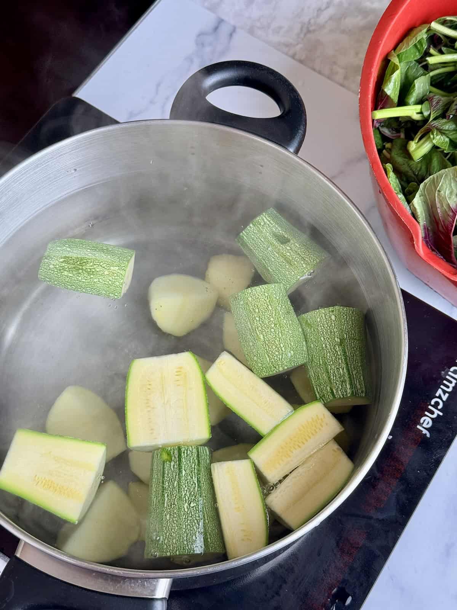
Q1. width of the potato piece in water at (103, 527)? I need it in inches.
A1. Something like 2.0 in.

Q2. width of the green stem of leaf at (397, 111)? I need it in inches.
A2. Something like 0.3 in.

Q3. width of the halved zucchini piece at (182, 505)? I need it in inches.
A3. Something like 1.7 in.

Q4. Figure out the length of the halved zucchini piece at (182, 505). I need it in inches.
A4. Probably 2.7 in.

Q5. From the image, estimate how long the black pot handle at (244, 77) really is. I need it in inches.
A5. My estimate is 3.3 in.

